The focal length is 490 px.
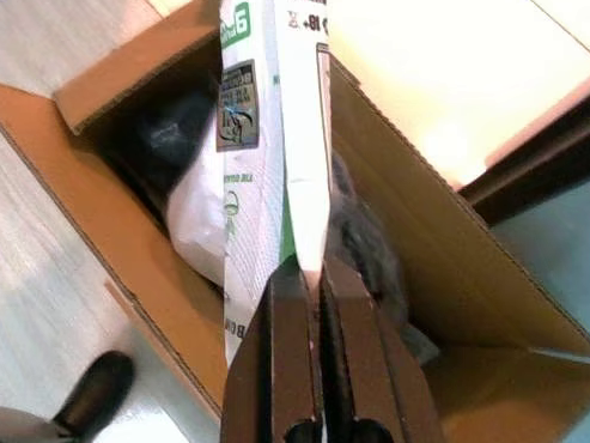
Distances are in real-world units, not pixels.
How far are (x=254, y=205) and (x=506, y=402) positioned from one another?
0.317 m

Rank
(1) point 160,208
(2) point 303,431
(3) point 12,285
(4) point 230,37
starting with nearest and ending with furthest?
(2) point 303,431
(4) point 230,37
(1) point 160,208
(3) point 12,285

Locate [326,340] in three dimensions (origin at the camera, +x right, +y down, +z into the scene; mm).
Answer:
(5, 21, 86)

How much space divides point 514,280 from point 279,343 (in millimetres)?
304

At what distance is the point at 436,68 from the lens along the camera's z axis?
86.7 centimetres

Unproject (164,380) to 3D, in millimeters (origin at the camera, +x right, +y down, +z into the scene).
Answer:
(-186, 225, 686)

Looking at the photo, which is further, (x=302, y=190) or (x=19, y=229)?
(x=19, y=229)

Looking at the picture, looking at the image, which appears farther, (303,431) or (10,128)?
(10,128)

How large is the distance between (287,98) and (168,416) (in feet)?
2.202

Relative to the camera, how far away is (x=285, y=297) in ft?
0.284

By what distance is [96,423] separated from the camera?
0.647 metres

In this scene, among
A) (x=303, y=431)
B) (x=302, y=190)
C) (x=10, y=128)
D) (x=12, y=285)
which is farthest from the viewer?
(x=12, y=285)

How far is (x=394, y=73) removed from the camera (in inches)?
33.69

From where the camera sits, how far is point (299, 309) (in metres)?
0.084

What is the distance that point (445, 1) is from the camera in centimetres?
89.6

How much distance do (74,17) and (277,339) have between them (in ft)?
2.878

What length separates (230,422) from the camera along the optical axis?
0.223 ft

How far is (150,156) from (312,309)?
0.447 meters

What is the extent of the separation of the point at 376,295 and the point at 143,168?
27.3cm

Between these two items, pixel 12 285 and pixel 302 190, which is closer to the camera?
pixel 302 190

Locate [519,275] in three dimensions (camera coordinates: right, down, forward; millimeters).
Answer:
(148, 36, 331)

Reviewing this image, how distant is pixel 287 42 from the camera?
106 mm

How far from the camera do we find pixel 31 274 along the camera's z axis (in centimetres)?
69.7
